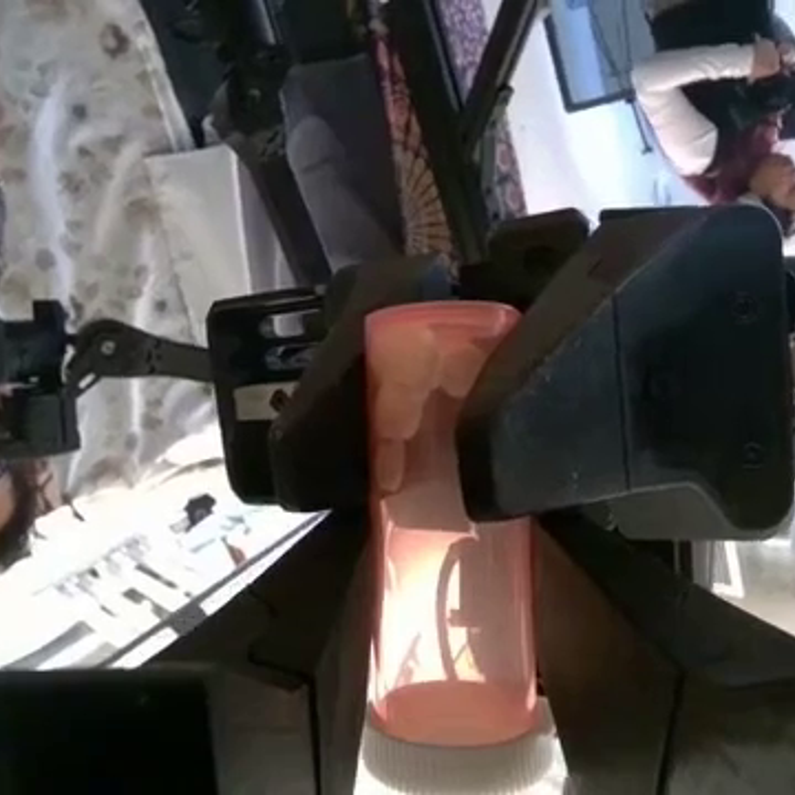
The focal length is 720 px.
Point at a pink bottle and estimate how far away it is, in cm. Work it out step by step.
Position in the image: (451, 654)
Opposite edges: (447, 303), (454, 745)
Apparent size = sqrt((454 - 447)**2 + (745 - 303)**2) = 442 px
True size ~ 5.8 cm
Distance from the camera = focal length * true size / apparent size = 720 * 5.8 / 442 = 9.4 cm
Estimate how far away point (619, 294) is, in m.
0.107
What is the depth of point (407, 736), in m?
0.094
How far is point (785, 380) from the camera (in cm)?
12.1
